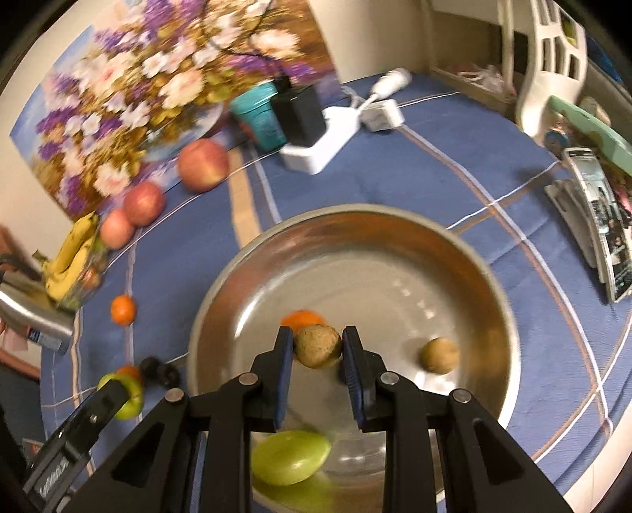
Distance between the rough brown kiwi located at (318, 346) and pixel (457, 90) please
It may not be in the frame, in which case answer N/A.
487mm

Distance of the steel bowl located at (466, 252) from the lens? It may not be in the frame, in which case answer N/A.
140mm

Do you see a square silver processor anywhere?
No

